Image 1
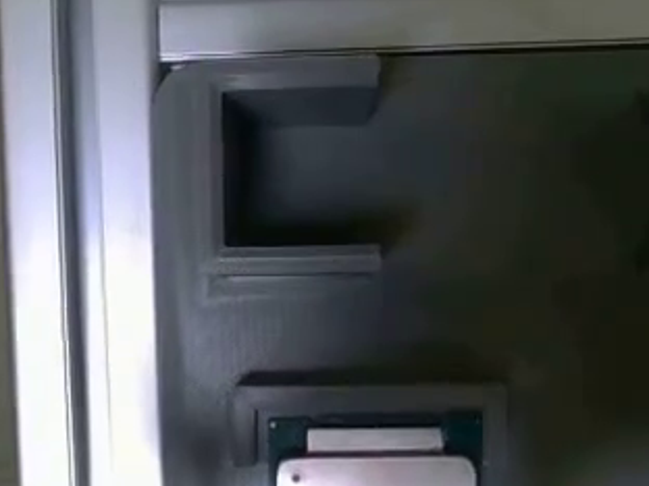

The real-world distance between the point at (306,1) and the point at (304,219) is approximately 5.0cm.
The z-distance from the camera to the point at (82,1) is 19.2cm.
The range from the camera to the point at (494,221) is 18.2cm.
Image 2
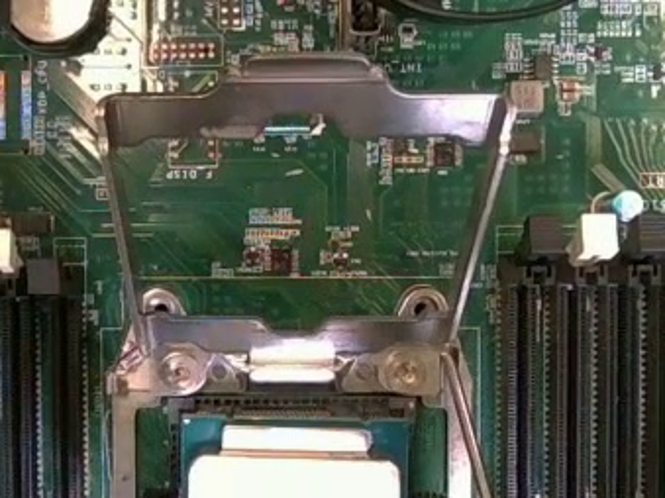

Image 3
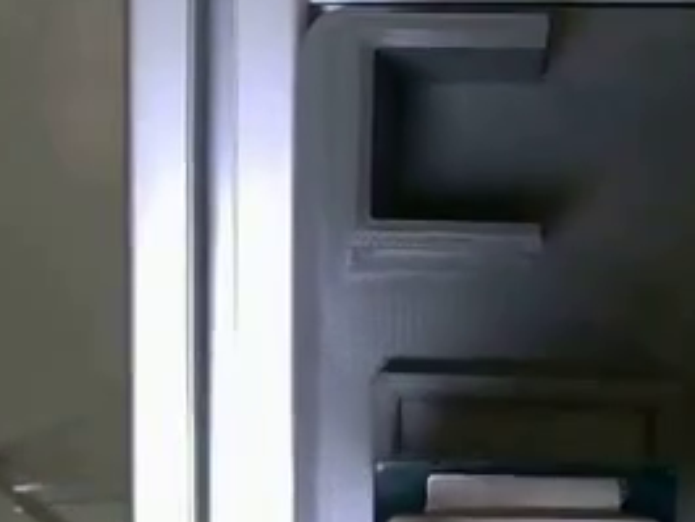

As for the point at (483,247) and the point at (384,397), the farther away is the point at (384,397).
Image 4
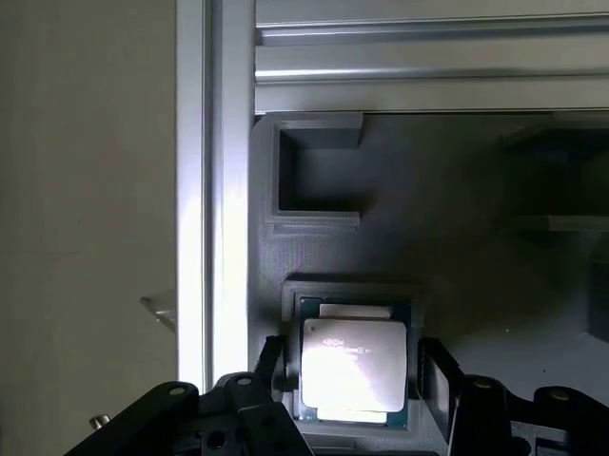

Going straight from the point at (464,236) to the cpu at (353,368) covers 7.2cm.
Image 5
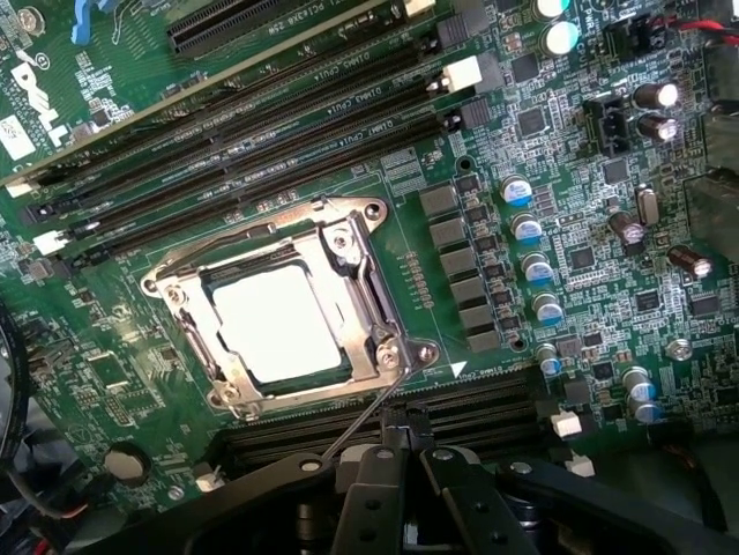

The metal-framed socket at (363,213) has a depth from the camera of 15.0cm.
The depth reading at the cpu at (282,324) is 16.3cm.
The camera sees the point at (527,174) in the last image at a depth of 13.7cm.
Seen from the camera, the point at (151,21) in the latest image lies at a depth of 13.7cm.
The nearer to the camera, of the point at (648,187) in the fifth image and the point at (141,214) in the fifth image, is the point at (648,187) in the fifth image.
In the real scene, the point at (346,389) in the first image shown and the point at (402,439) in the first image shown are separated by 1.6cm, point to point.
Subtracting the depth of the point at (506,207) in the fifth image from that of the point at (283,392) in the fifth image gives 4.0cm.
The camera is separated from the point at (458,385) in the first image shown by 17.4cm.
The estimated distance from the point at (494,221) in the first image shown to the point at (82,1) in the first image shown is 10.7cm.
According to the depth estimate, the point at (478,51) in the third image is 16.9cm from the camera.
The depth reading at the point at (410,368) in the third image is 20.3cm.
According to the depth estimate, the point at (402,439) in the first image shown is 16.8cm from the camera.
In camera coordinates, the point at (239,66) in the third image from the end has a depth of 21.6cm.
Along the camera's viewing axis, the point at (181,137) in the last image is 14.7cm out.
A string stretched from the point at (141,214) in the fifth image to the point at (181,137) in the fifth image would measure 3.4cm.
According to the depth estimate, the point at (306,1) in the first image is 19.0cm from the camera.
